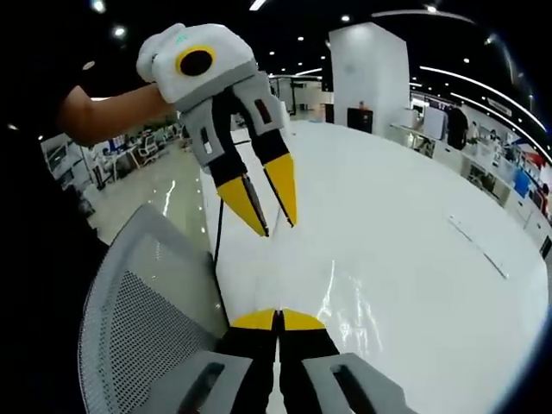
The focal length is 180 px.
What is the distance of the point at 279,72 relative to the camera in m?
4.586

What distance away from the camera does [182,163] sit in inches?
143.01

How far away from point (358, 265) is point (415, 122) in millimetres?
2539

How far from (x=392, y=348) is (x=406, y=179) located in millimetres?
597

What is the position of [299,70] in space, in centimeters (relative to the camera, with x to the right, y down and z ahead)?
(72.5, -476.0, 434.1)

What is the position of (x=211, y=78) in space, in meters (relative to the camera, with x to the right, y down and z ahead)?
(-0.049, -0.106, 0.100)

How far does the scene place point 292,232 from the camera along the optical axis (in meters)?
0.371

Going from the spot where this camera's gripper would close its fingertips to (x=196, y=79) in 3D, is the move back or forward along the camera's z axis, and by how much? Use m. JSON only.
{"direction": "back", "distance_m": 0.032}

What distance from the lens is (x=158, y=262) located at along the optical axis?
0.765 feet

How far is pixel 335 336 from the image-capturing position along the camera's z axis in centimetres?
19.8

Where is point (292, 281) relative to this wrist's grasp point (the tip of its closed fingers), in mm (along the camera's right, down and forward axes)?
(14, 44, 150)

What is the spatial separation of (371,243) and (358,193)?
0.199 m

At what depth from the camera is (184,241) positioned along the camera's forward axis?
317 mm

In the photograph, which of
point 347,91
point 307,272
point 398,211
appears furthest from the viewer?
point 347,91

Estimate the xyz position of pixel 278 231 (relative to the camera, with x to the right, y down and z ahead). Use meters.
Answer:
(0.002, 0.026, 0.376)

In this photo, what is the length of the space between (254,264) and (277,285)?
6.1 cm

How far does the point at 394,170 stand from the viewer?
61.1 cm

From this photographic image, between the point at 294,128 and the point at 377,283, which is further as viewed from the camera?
the point at 294,128

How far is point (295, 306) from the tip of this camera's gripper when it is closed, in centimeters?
13.6

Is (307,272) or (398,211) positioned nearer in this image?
(307,272)

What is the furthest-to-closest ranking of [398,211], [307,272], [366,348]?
[398,211], [307,272], [366,348]

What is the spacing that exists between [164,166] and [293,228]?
458.5 centimetres

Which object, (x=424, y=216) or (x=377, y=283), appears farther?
(x=424, y=216)

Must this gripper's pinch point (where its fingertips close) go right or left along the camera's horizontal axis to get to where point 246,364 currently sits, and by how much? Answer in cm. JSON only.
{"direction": "left", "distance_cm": 2.2}

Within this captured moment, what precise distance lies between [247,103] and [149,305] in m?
0.244

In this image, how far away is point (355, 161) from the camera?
0.682 m

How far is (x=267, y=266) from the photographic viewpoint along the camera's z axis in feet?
1.002
